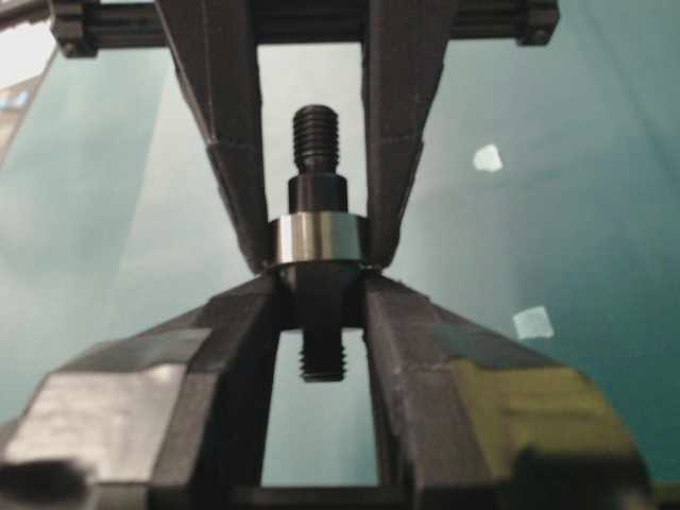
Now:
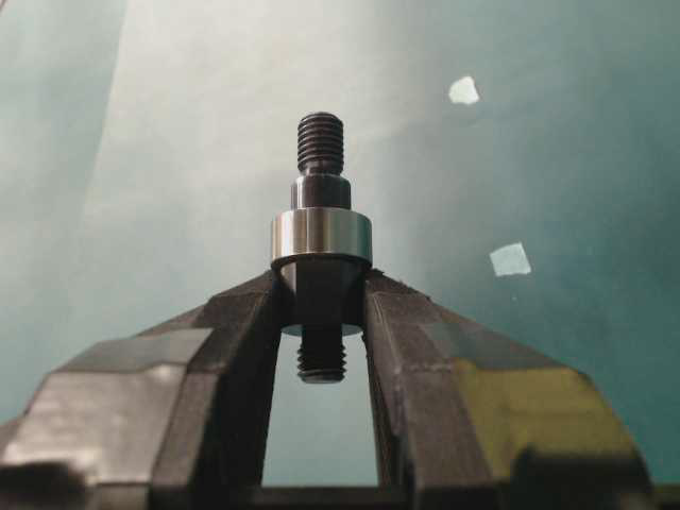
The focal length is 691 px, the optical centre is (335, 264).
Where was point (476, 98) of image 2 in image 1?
[500, 166]
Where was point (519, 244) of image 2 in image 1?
[541, 308]
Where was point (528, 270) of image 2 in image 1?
[551, 333]
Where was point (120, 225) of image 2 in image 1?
[154, 281]
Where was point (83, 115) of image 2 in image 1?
[122, 174]
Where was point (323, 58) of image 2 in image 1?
[352, 125]
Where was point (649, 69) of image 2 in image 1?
[668, 141]
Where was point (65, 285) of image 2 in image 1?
[99, 337]
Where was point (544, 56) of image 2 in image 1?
[565, 127]
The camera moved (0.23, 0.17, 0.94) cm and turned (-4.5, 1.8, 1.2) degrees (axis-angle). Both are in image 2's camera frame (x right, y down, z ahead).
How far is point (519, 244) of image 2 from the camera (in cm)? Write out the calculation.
Match in image 1: (541, 308)
Lens distortion: small
Corrected for the turn = (541, 308) rotated by (4.5, -1.8, -1.2) degrees = (518, 249)
Disparity in y = 249 − 244 = 5 px, too small to triangulate
Depth by eye ≈ 24.2 cm
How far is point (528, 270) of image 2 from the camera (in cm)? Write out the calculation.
Match in image 1: (551, 333)
Lens distortion: small
Corrected for the turn = (551, 333) rotated by (4.5, -1.8, -1.2) degrees = (527, 274)
Disparity in y = 274 − 270 = 4 px, too small to triangulate
Depth by eye ≈ 23.5 cm
